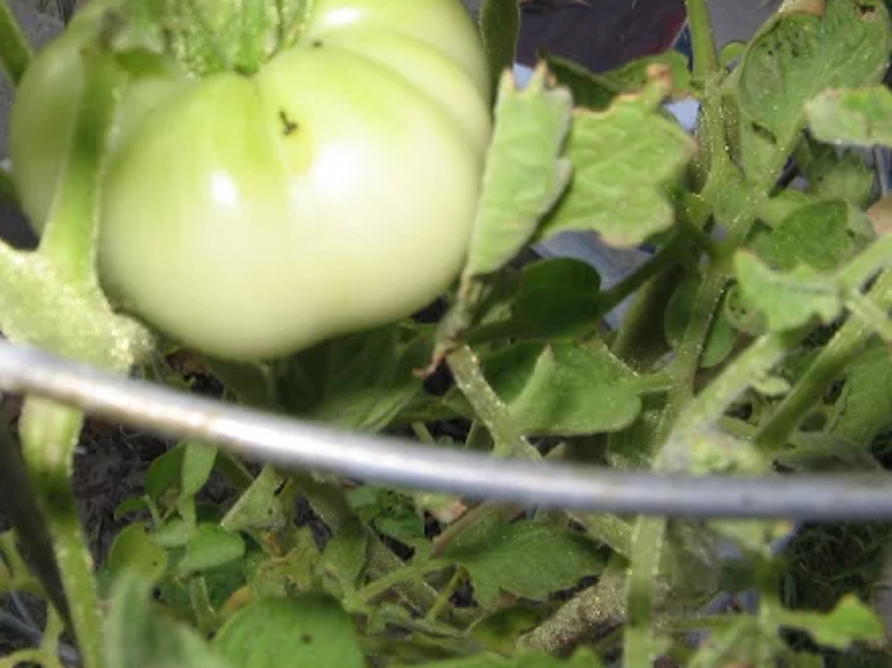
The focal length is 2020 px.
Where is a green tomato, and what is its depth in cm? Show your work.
Position in the image: (281, 161)
Edges: (37, 226), (484, 96)
Apparent span = sqrt((484 - 37)**2 + (226 - 96)**2) = 466 px
Physical span ~ 8.1 cm
Distance from the camera = focal length * physical span / apparent span = 2020 * 8.1 / 466 = 35.1 cm
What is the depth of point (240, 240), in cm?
34.5
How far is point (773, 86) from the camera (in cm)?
42.4
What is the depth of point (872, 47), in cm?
41.5
